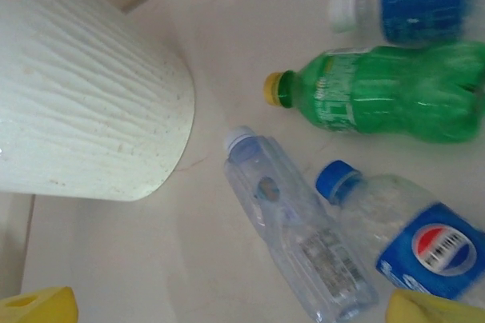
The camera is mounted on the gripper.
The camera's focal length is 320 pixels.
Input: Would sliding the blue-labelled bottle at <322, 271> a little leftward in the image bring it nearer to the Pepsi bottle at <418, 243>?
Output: no
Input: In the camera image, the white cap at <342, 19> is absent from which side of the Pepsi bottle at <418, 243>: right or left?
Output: right
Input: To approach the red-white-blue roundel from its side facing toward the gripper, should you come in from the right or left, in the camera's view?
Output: left
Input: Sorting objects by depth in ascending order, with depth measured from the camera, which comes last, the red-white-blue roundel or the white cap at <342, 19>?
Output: the white cap
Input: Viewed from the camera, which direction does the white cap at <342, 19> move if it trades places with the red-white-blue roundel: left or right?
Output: right
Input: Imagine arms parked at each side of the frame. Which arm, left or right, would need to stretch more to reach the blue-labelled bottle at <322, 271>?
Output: left
